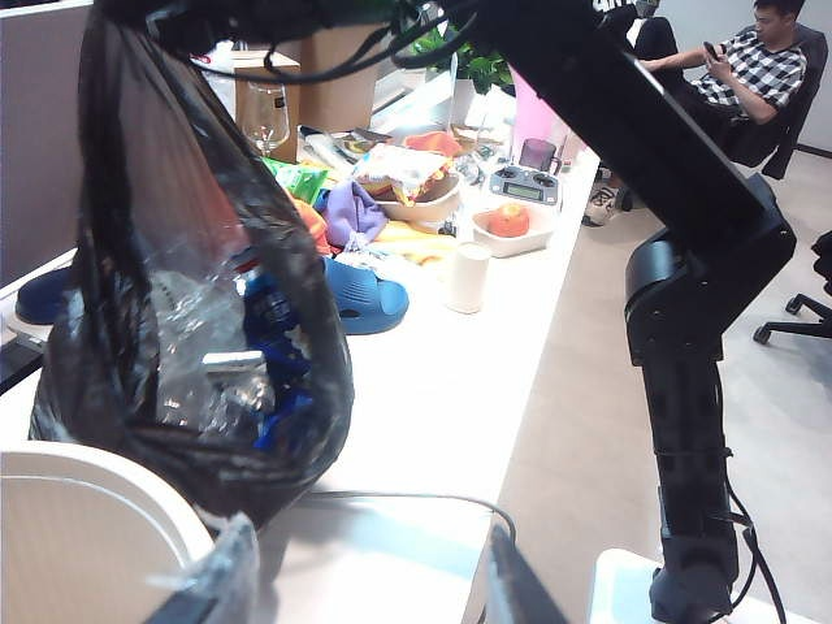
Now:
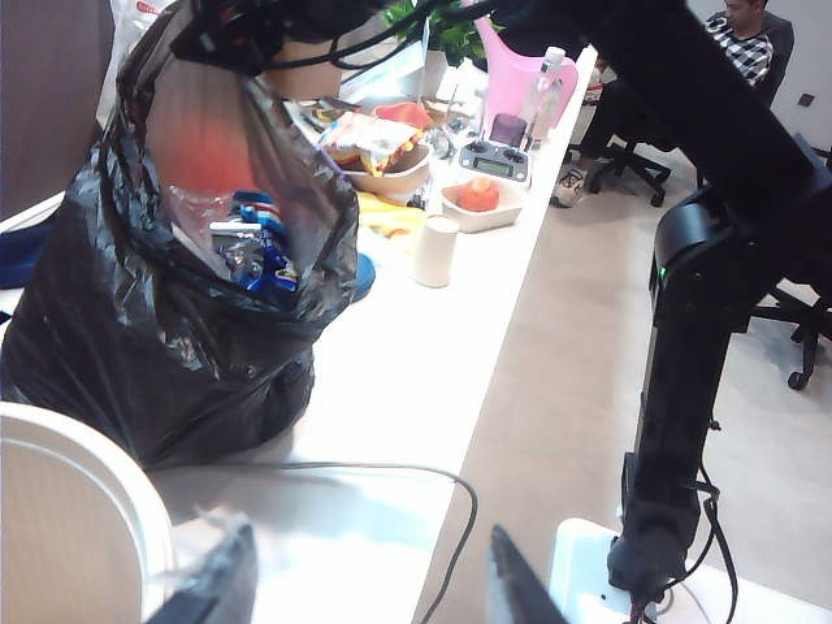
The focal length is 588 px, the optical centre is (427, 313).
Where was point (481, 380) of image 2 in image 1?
[516, 406]
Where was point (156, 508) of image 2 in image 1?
[209, 545]
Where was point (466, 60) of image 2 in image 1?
[493, 87]
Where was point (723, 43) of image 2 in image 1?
[754, 57]
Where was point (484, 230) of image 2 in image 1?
[515, 255]
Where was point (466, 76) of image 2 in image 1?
[494, 102]
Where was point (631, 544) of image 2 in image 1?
[673, 576]
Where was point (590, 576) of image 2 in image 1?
[632, 608]
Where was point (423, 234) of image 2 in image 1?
[455, 261]
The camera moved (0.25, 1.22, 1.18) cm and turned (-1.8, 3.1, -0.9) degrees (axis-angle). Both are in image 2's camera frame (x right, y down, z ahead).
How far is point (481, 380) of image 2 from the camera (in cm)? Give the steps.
In image 1: (516, 406)
Lens distortion: small
Corrected for the turn = (516, 406) rotated by (1.8, -3.1, 0.9) degrees = (482, 388)
Disparity in y = 388 − 380 = 8 px, too small to triangulate
Depth by eye ≈ 80.7 cm
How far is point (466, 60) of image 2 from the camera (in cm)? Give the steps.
In image 1: (493, 87)
Lens distortion: small
Corrected for the turn = (493, 87) rotated by (1.8, -3.1, 0.9) degrees = (465, 68)
Disparity in y = 68 − 60 = 8 px, too small to triangulate
Depth by eye ≈ 155.5 cm
